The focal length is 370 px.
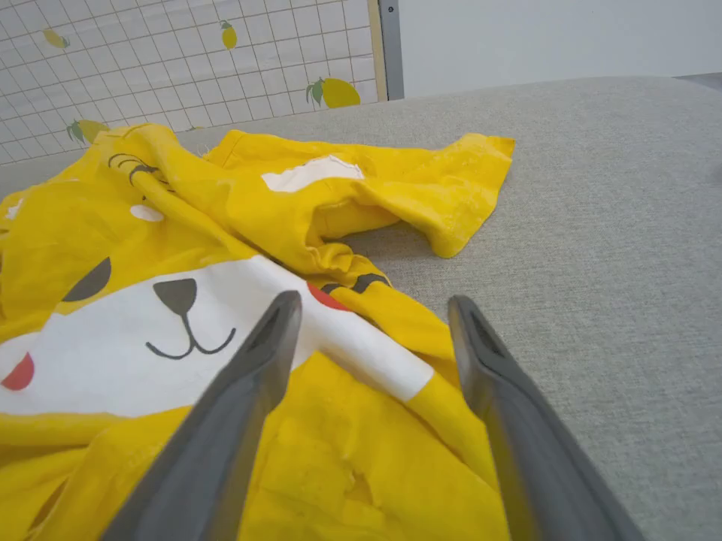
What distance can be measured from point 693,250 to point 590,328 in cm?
7.4

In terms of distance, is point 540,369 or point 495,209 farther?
point 495,209

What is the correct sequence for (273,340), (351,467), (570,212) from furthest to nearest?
(570,212)
(351,467)
(273,340)

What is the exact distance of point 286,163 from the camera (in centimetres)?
25.3

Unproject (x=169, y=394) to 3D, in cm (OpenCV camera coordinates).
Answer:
(-7.4, 4.8, 14.2)

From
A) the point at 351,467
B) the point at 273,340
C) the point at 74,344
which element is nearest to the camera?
the point at 273,340

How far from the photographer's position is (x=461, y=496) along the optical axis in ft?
0.331

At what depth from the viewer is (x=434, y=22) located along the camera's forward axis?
0.882m

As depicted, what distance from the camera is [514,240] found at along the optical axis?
18.4 cm

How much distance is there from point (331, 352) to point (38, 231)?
17.5cm

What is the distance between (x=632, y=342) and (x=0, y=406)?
0.782ft

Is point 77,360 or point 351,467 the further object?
point 77,360

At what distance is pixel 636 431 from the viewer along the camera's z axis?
0.377 feet

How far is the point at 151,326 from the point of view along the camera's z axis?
162 millimetres

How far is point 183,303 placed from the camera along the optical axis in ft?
0.543

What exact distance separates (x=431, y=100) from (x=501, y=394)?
13.25 inches

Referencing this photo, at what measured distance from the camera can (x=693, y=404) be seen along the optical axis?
4.65 inches

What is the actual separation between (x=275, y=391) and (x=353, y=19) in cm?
84.2

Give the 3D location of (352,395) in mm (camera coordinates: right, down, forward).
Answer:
(-3, 41, 121)

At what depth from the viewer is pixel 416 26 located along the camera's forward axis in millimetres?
888

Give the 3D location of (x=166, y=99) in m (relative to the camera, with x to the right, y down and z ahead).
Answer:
(-0.444, -0.392, 0.832)

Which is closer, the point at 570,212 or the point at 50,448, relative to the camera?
the point at 50,448

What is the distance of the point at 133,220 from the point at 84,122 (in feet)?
2.981
